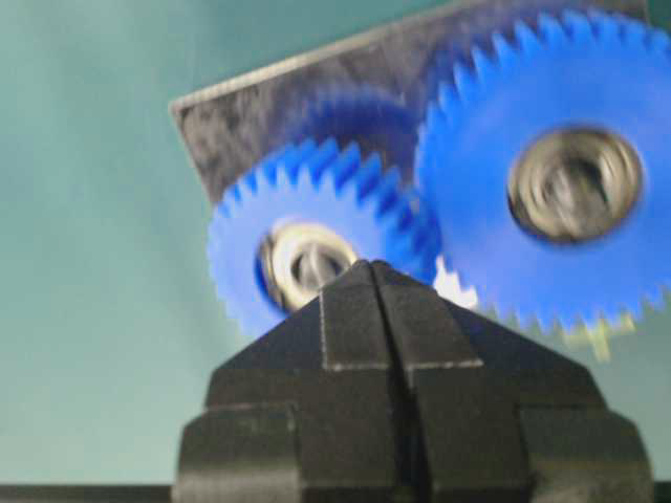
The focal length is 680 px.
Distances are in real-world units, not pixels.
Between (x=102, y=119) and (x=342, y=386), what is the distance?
0.652ft

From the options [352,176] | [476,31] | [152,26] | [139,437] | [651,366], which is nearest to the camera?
[352,176]

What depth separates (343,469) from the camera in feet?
0.253

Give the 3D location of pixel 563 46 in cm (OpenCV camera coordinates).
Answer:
(5.6, -5.2, 16.5)

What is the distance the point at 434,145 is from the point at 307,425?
0.374ft

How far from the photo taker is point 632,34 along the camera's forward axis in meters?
0.163

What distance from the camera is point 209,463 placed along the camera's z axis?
3.08 inches

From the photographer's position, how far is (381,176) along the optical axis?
0.180 metres

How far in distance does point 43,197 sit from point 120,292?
4.9cm

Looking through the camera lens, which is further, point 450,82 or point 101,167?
point 101,167

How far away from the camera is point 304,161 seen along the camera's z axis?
0.177 meters

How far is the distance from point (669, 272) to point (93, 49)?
0.203m

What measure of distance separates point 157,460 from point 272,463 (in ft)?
0.881

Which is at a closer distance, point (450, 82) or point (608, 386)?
point (450, 82)

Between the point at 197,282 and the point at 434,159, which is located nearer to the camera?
the point at 434,159

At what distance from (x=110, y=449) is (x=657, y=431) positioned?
0.810 feet

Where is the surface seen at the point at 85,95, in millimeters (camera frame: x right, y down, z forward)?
(-91, -61, 251)

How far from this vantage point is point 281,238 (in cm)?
18.6

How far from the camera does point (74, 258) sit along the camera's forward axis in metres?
0.281

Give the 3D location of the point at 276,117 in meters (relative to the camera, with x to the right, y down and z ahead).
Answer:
(-0.018, -0.046, 0.218)

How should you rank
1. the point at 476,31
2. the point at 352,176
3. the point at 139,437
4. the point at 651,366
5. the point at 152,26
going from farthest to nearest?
1. the point at 139,437
2. the point at 651,366
3. the point at 152,26
4. the point at 476,31
5. the point at 352,176

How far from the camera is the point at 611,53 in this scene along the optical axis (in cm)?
16.5

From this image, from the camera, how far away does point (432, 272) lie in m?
0.184
